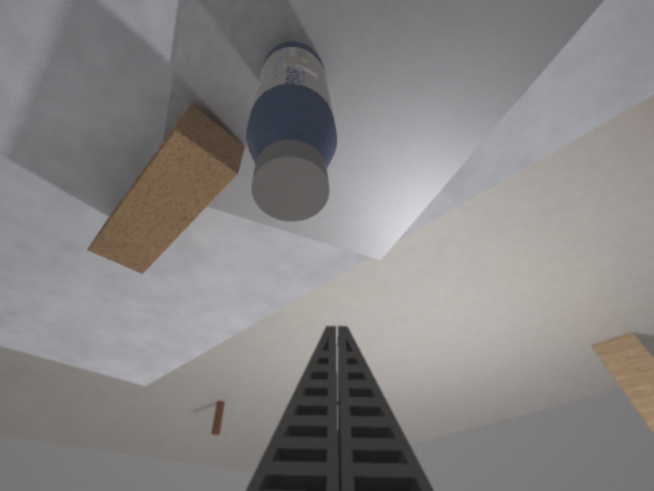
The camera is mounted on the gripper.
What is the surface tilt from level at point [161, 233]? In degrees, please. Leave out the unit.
0
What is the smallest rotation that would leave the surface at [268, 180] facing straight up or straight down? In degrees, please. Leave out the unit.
0
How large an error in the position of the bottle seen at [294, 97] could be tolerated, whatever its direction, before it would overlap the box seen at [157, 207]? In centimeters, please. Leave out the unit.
4.3
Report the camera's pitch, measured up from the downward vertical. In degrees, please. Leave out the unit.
45
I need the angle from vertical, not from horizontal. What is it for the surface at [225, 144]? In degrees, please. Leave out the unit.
0
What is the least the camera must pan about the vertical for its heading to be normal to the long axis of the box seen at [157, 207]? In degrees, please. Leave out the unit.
44
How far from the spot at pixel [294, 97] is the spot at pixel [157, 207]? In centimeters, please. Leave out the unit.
15.6
